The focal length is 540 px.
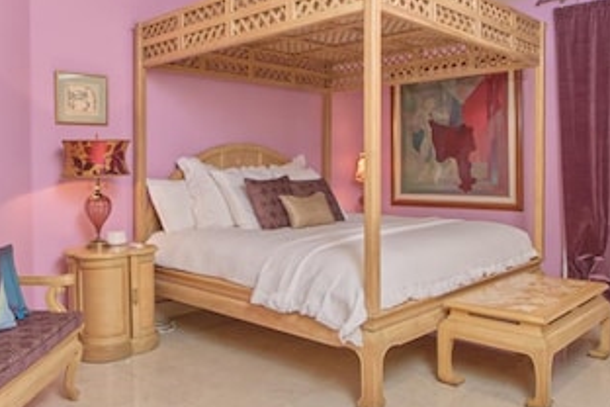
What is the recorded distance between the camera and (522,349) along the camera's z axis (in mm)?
2602

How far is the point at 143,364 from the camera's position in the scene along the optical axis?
10.5 ft

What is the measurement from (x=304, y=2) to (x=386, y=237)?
4.72 ft

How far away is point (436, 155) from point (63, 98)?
3309 millimetres

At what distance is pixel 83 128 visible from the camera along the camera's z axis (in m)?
3.68

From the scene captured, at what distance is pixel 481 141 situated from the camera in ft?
15.9

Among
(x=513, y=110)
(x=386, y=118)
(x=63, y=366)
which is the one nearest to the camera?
(x=63, y=366)

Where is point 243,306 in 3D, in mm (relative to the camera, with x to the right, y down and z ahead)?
(-361, 593, 3199)

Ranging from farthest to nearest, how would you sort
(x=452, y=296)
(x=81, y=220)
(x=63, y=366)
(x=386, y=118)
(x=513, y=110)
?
(x=386, y=118)
(x=513, y=110)
(x=81, y=220)
(x=452, y=296)
(x=63, y=366)

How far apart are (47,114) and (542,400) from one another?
129 inches

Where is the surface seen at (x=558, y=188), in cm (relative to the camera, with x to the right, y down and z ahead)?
(211, -13, 446)

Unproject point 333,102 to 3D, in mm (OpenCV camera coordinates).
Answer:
(297, -1070, 5576)

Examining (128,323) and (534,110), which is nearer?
(128,323)

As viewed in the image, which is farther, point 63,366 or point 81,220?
point 81,220

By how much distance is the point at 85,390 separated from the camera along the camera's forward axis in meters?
2.84

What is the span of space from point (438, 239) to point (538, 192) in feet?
3.97

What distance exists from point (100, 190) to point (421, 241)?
2053 millimetres

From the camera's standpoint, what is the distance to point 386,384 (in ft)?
9.51

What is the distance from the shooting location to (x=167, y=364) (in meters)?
3.21

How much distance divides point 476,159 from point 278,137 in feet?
6.06

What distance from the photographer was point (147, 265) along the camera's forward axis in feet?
11.2

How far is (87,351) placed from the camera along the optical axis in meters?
3.24
